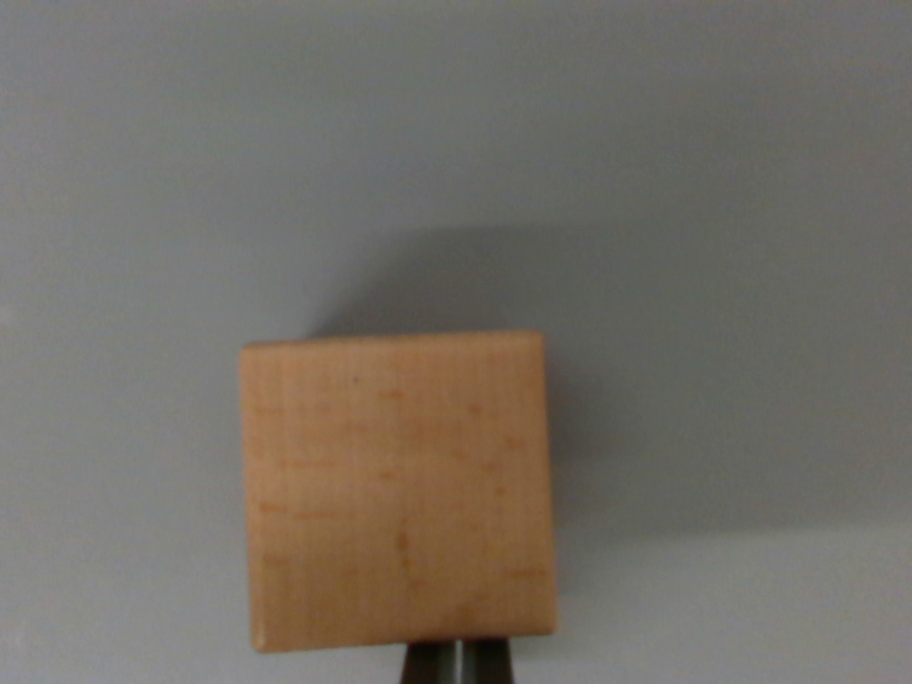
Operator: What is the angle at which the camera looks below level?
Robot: About 89 deg.
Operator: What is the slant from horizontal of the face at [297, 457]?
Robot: About 0 deg.
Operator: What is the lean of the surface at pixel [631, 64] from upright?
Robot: About 90 deg.
